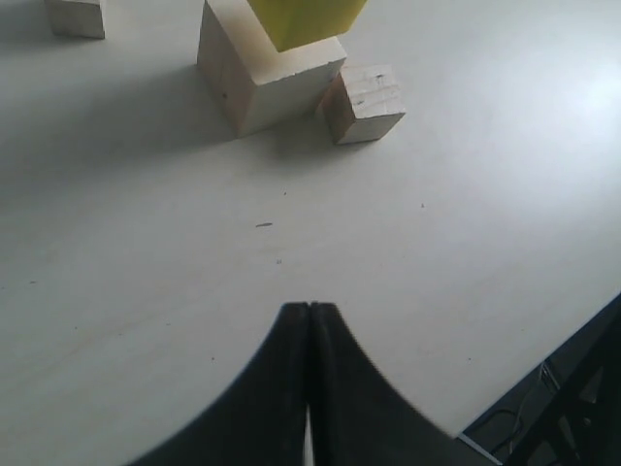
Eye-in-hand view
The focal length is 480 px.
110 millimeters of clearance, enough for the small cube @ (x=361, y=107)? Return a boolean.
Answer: True
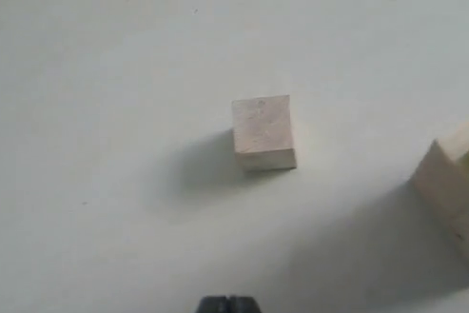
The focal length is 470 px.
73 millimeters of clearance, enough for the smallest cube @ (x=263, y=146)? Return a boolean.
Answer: True
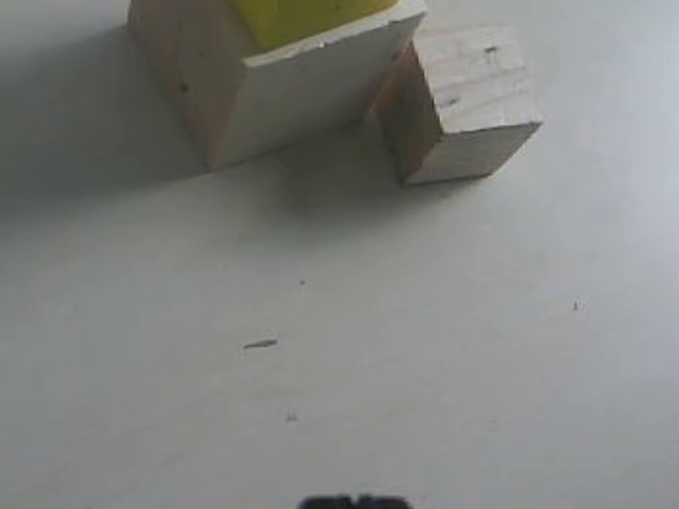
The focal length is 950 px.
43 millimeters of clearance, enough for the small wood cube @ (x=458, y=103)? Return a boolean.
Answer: False
